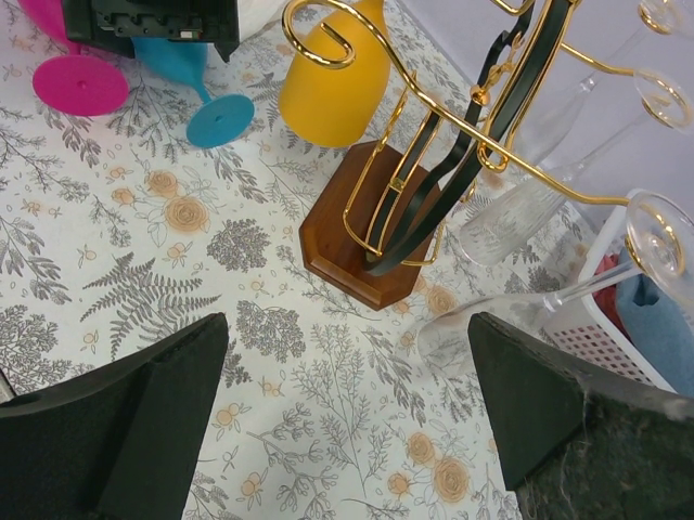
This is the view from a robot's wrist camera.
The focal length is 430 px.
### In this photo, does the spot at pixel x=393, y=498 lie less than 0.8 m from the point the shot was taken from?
Yes.

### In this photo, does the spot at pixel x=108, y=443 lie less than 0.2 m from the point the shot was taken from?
Yes.

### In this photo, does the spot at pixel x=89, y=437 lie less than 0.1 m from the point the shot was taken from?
Yes.

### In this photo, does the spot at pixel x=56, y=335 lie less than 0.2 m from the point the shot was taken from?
No.

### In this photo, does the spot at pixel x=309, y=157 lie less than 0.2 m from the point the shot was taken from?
No.

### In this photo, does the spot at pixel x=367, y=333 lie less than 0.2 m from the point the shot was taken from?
No.

